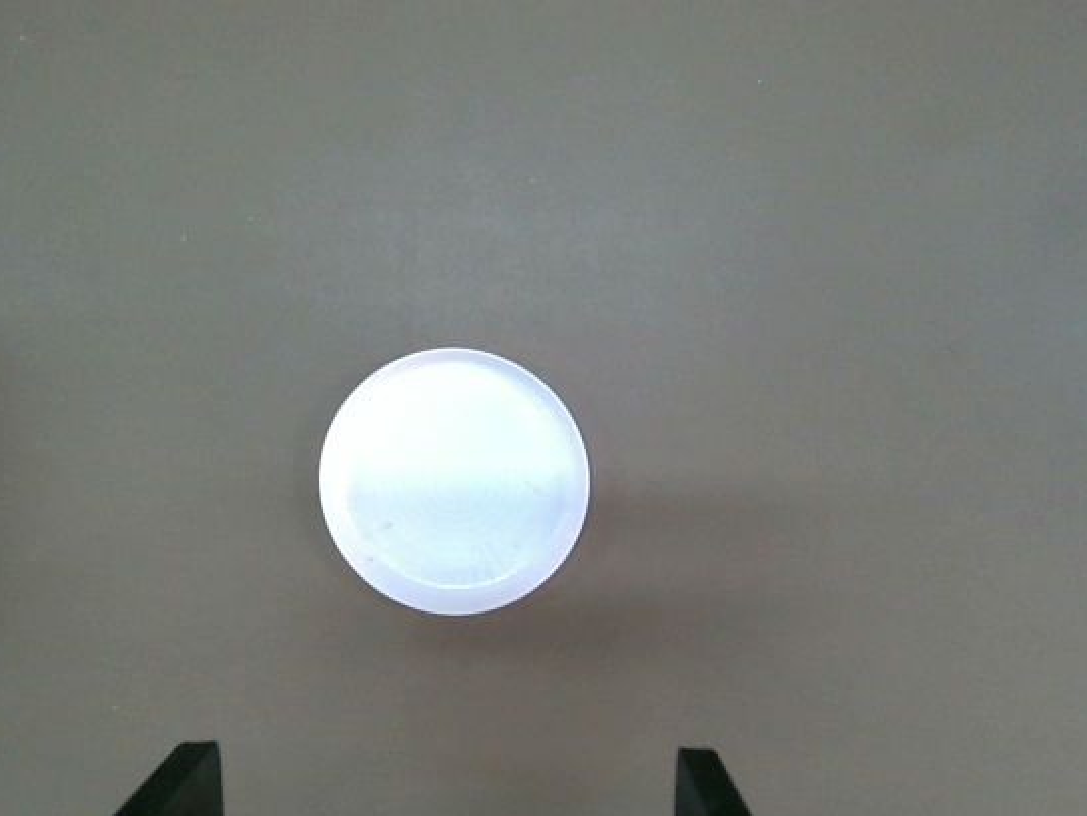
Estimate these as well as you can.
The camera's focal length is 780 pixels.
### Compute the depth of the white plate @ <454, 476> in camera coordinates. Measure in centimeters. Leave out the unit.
53.8

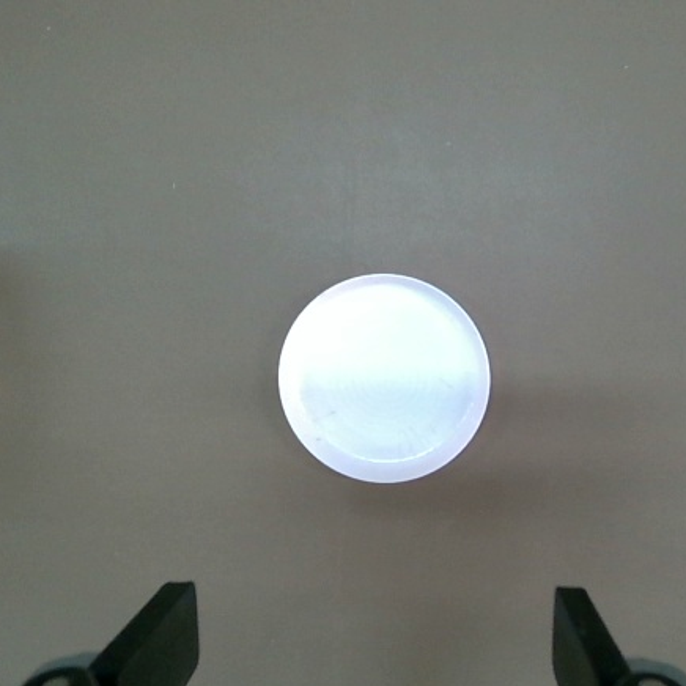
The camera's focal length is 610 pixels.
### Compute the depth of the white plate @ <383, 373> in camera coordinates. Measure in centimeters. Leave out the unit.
53.9

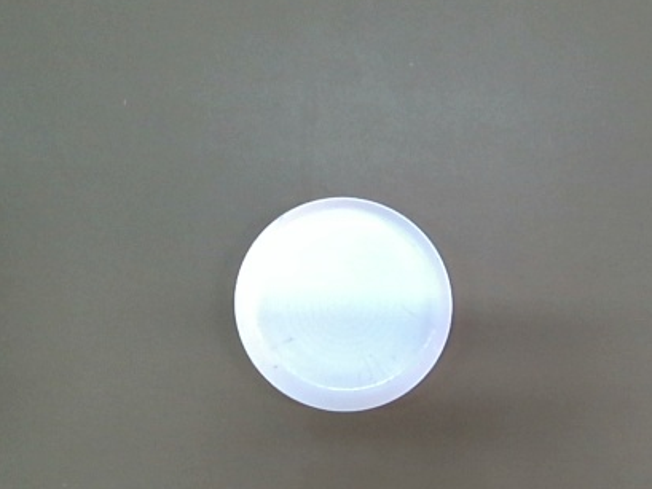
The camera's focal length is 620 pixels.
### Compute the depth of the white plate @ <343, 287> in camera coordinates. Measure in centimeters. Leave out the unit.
53.0

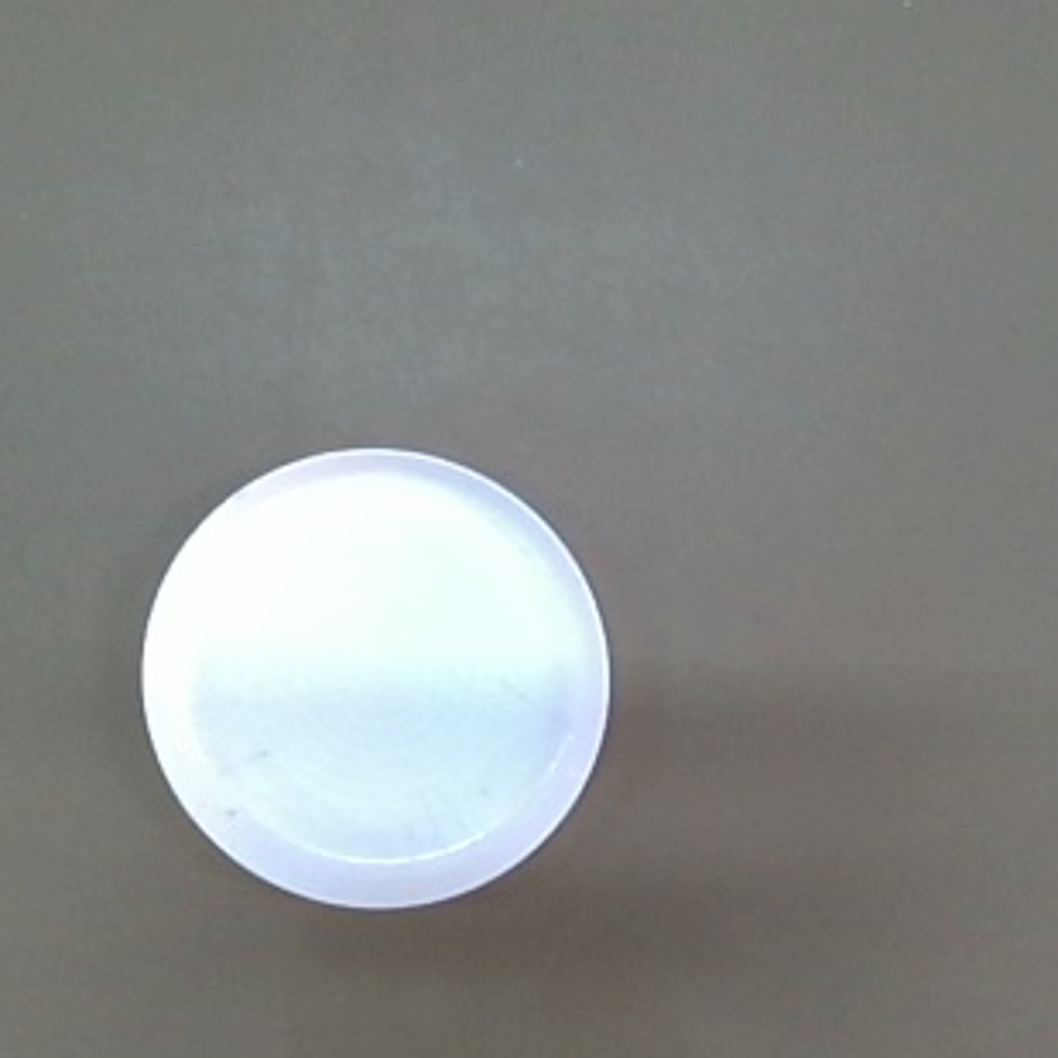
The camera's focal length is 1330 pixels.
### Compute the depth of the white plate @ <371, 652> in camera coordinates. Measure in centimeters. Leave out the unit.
53.2

